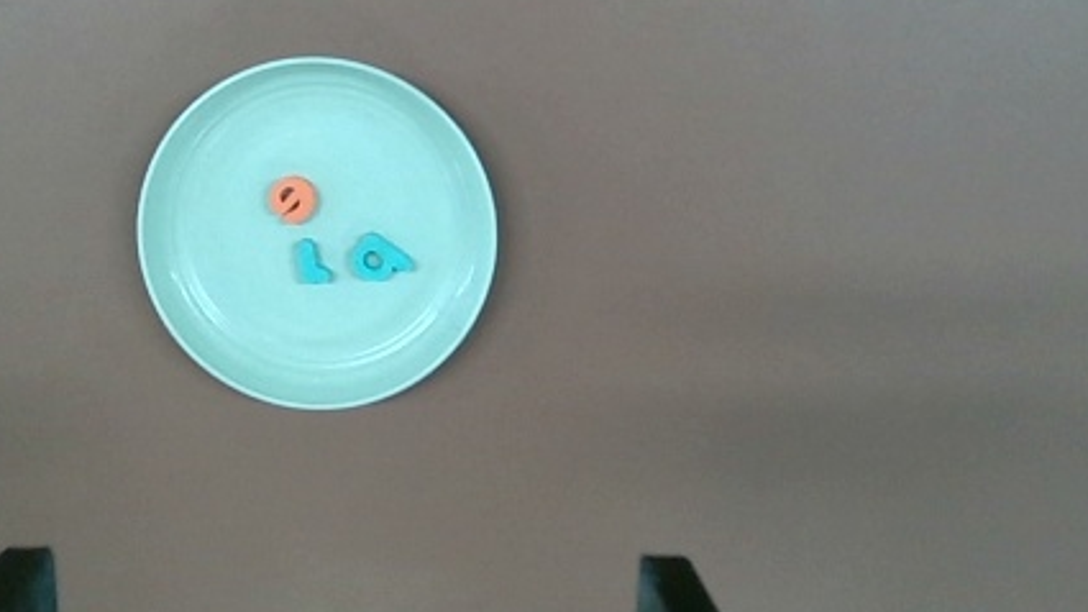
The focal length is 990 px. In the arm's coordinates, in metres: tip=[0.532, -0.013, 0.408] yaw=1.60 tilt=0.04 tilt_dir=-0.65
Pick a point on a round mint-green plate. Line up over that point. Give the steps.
Round mint-green plate: at (236, 275)
Going straight down, the gripper lands at: (412, 218)
Offset right in the picture ≈ -0.101 m
Offset up in the picture ≈ -0.032 m
Picture right, in the arm's axes = (cos(yaw), sin(yaw)) = (cos(1.60), sin(1.60)) = (-0.029, 1.000)
Picture up, in the arm's axes = (-sin(yaw), cos(yaw)) = (-1.000, -0.029)
Move = offset right * picture right + offset up * picture up = -0.101 * (-0.029, 1.000) + (-0.032) * (-1.000, -0.029) = (0.035, -0.100) m
Target = tip + move = (0.532, -0.013) + (0.035, -0.100) = (0.567, -0.113) m
Distance to move = sqrt(0.035^2 + (-0.100)^2) = 0.106 m
Lined up already (within 0.02 m)? 0.106 >= 0.02, so no
